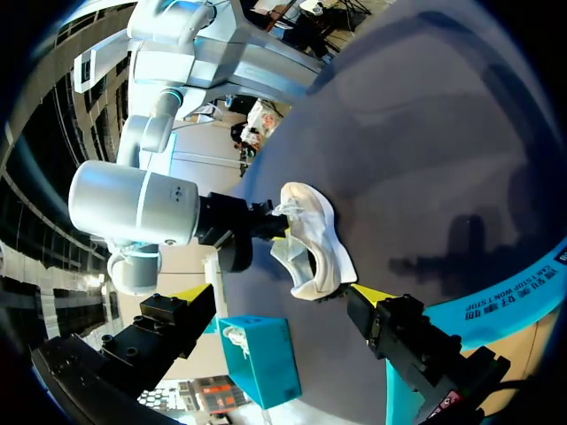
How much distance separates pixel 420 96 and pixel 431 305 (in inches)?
13.94

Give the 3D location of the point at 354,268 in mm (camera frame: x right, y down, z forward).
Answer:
(143, 101, 338)

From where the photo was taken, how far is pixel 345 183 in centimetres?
37.4

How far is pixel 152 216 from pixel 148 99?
745 millimetres

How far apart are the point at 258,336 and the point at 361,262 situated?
349 millimetres

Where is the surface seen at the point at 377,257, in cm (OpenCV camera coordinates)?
(17.1, 7.1, 29.7)

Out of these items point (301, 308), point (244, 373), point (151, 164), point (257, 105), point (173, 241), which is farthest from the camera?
point (257, 105)

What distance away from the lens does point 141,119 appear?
0.436 metres

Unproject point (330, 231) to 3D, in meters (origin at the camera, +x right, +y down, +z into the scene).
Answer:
(0.098, 0.029, 0.371)

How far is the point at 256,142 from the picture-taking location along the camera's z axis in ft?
8.542

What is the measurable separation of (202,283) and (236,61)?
2.308 m

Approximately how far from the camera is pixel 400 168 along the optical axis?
26.6 cm

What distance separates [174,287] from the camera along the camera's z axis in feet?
6.300

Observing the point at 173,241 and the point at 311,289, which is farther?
the point at 311,289

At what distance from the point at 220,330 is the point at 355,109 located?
924 mm

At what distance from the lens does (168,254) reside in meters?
1.970

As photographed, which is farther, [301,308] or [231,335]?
[231,335]

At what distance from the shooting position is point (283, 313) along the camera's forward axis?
1.750 ft

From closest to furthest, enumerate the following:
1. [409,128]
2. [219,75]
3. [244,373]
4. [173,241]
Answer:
[173,241] → [409,128] → [219,75] → [244,373]

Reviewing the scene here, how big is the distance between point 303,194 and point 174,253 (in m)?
2.172

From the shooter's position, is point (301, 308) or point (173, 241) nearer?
point (173, 241)

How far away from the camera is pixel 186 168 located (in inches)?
92.60

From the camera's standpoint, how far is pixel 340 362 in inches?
12.62
